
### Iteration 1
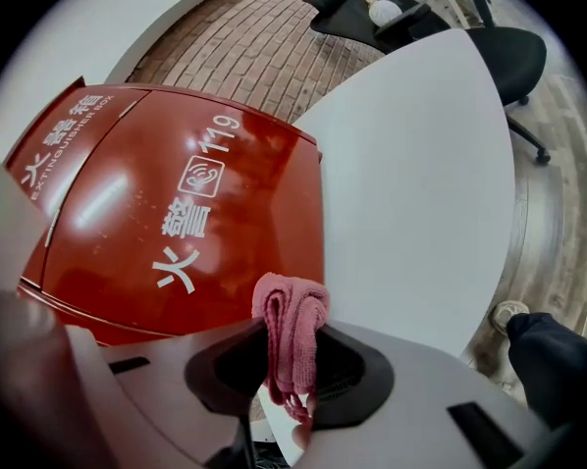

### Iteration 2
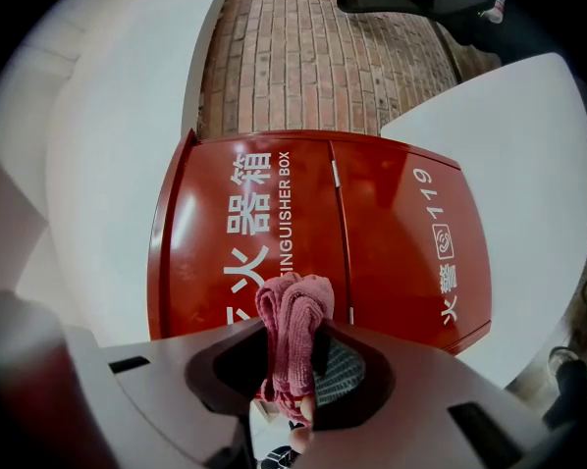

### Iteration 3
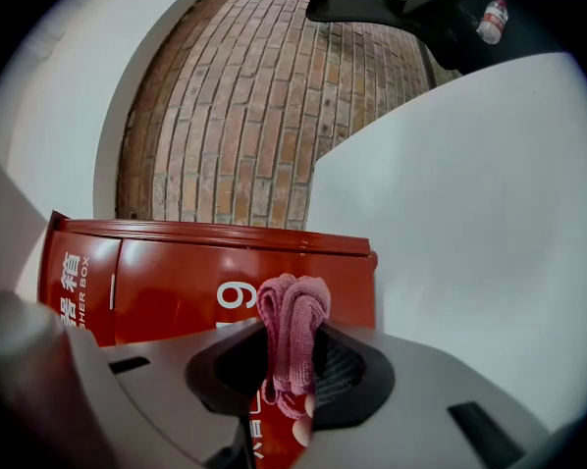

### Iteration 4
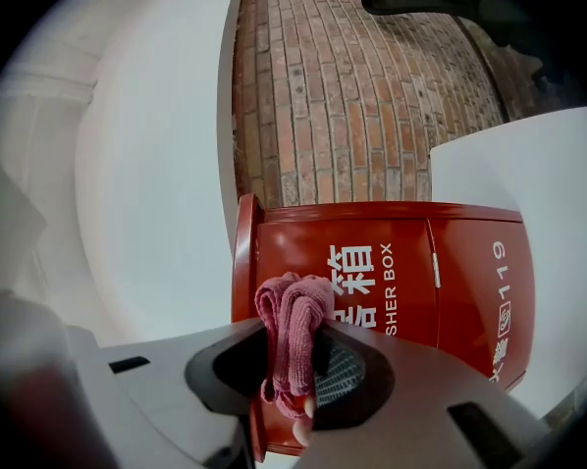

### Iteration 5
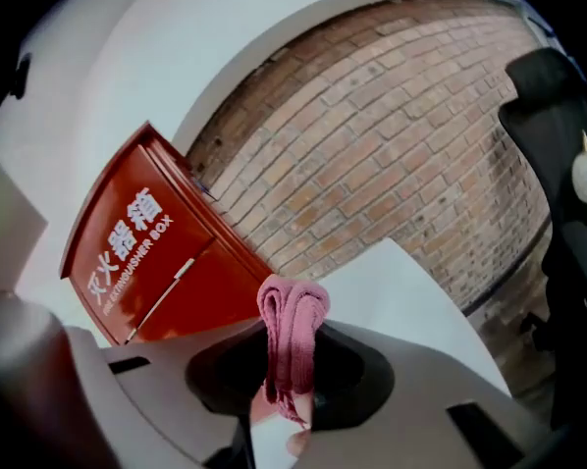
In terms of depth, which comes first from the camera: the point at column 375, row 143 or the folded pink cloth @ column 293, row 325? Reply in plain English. Pretty sure it's the folded pink cloth @ column 293, row 325.
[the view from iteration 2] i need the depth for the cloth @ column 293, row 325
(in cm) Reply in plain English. 7.6 centimetres or so.
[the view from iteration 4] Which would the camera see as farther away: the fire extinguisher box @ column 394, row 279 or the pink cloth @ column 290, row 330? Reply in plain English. Looks like the fire extinguisher box.
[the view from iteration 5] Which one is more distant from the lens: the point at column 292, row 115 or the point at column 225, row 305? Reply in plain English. The point at column 292, row 115 is the farther one.
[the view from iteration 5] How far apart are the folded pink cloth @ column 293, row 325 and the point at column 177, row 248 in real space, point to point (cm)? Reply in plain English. It comes to 16.8 centimetres.
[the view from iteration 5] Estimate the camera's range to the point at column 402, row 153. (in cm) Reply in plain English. 37.1 centimetres or so.
